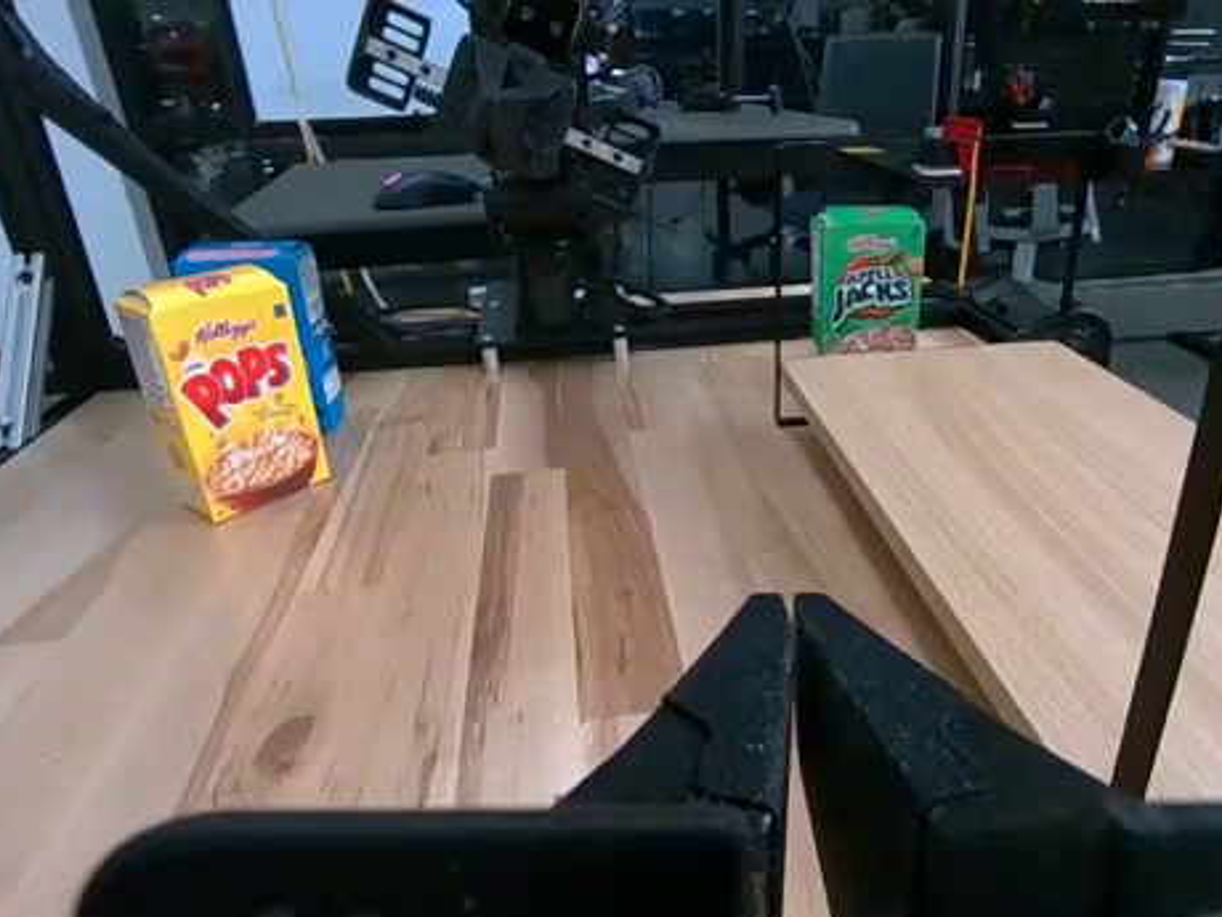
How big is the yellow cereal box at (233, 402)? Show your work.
Actual size ≈ 12.9 cm
Endpoints: (194, 276), (265, 501)
Size in the image = √((265 - 194)² + (501 - 276)²) = 236 px
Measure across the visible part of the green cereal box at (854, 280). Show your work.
Actual size ≈ 7.7 cm
Endpoints: (814, 280), (920, 280)
Size in the image = 920 - 814 = 106 px
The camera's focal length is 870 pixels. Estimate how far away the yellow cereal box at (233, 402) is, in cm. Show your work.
Distance from the camera = focal length × actual size / size in the image = 870 × 12.9 / 236 = 47.6 cm
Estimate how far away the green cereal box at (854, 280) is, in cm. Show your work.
Distance from the camera = focal length × actual size / size in the image = 870 × 7.7 / 106 = 63.2 cm
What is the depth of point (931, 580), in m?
0.336
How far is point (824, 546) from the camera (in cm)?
44.7
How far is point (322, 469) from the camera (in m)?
0.524
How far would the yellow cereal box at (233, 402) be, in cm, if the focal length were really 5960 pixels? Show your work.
Distance from the camera = focal length × actual size / size in the image = 5960 × 12.9 / 236 = 325.8 cm
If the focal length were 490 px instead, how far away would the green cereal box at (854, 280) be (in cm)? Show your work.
Distance from the camera = focal length × actual size / size in the image = 490 × 7.7 / 106 = 35.6 cm
